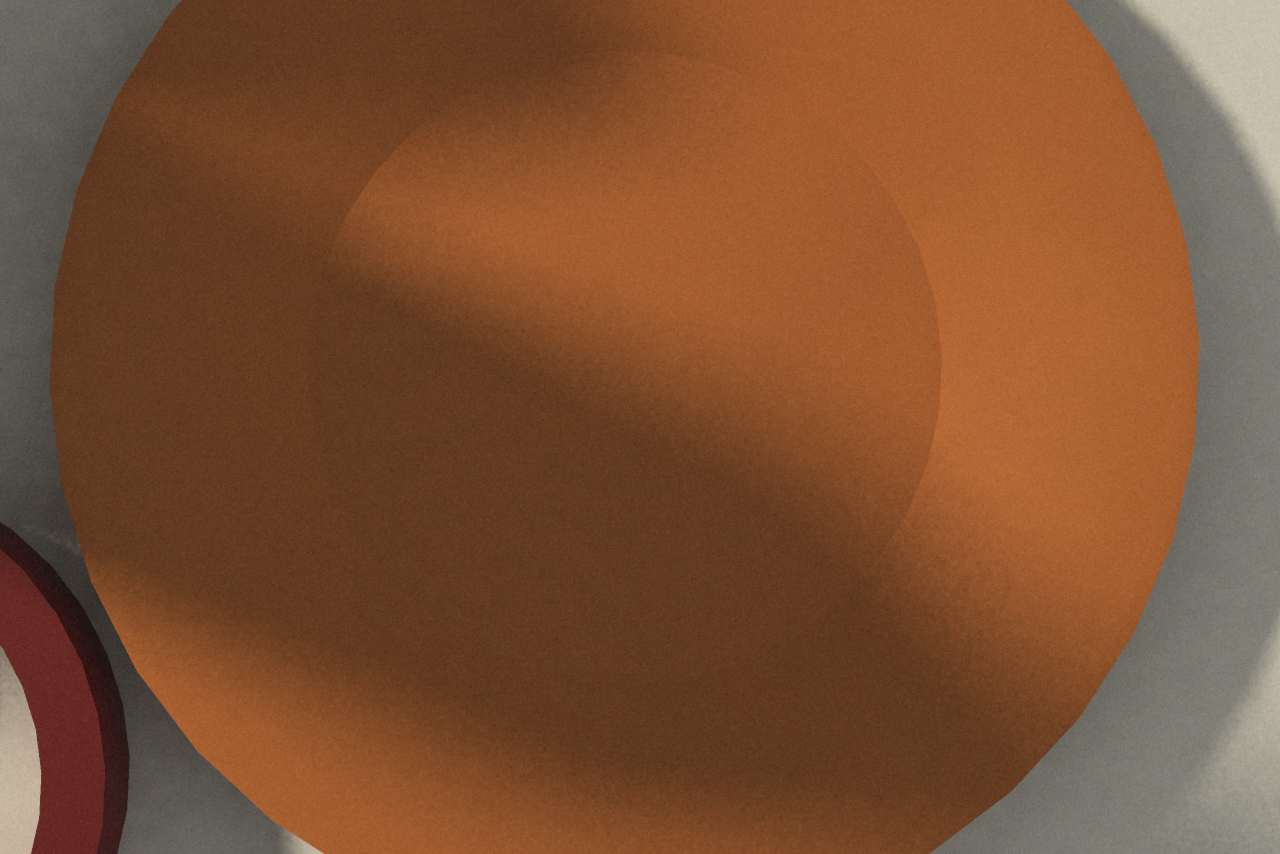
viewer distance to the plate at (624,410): 520 millimeters
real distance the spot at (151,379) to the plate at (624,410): 73 millimeters
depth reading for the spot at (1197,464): 524 millimeters
